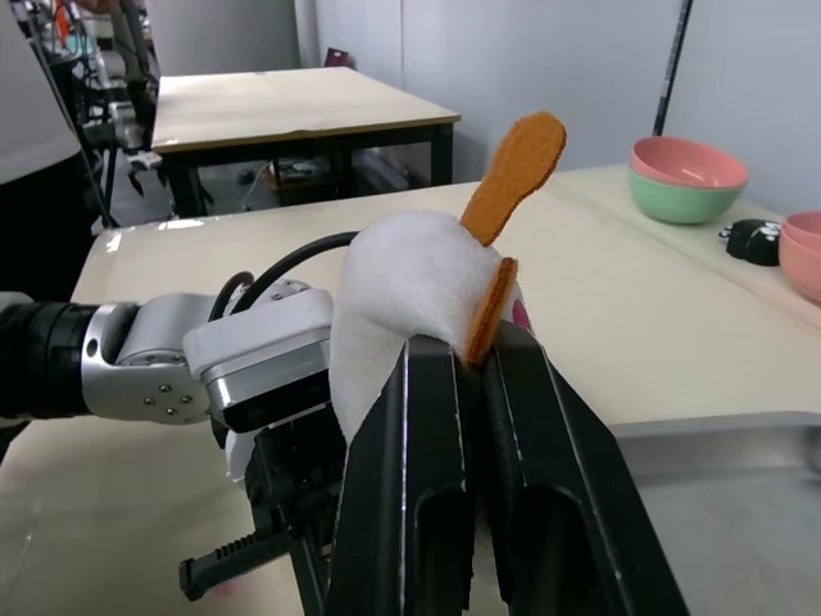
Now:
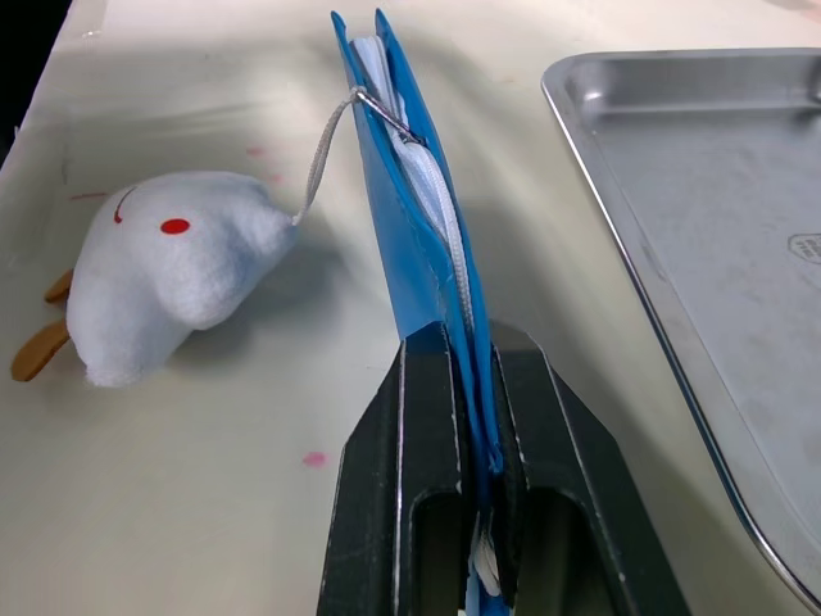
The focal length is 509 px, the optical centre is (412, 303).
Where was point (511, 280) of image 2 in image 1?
out of view
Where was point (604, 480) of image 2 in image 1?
on the gripper
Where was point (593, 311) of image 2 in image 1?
out of view
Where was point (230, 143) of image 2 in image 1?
hidden
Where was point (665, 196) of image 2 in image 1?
out of view
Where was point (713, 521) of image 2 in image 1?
out of view
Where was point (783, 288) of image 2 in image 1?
out of view
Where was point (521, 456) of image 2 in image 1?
on the gripper
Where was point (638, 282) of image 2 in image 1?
out of view
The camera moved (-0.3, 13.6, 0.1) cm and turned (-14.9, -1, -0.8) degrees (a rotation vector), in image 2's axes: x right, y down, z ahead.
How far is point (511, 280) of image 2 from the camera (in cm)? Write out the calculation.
Same point in image 1: out of view, so can't triangulate
Depth ≈ 18.4 cm
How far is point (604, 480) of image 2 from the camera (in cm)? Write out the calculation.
Same point in image 1: it moves with the camera, so can't triangulate
Depth ≈ 6.0 cm
